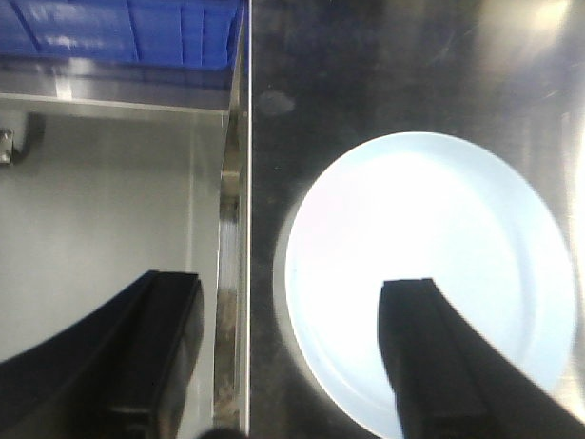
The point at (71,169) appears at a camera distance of ninety-eight centimetres.
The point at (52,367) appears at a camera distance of eight centimetres.
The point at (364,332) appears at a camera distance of twenty-seven centimetres.
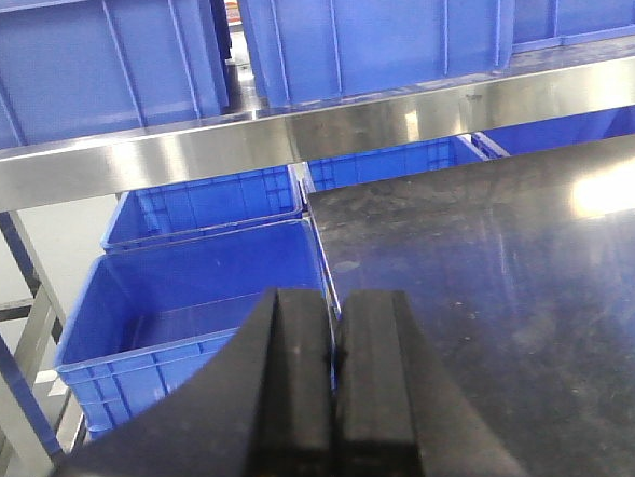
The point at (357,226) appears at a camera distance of fifty-six centimetres.
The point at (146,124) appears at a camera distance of sixty-one centimetres.
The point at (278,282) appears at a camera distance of one hundred twenty centimetres.
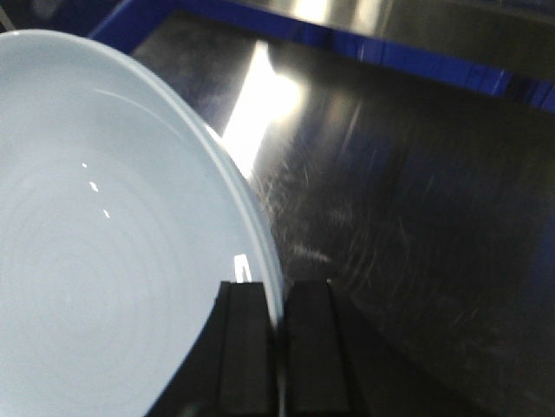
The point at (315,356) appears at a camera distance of eight centimetres.
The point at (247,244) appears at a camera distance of thirteen centimetres.
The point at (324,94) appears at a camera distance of forty-eight centimetres.
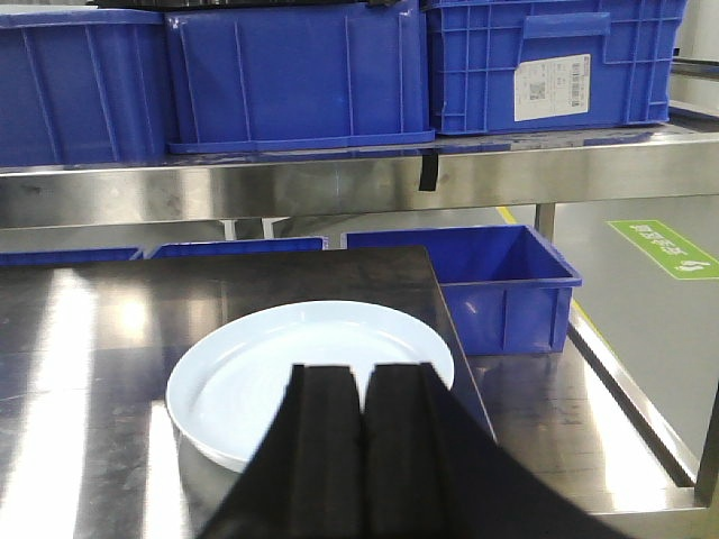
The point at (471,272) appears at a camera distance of one hundred forty-six centimetres.
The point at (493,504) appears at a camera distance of seven centimetres.
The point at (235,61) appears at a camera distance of seventy-three centimetres.
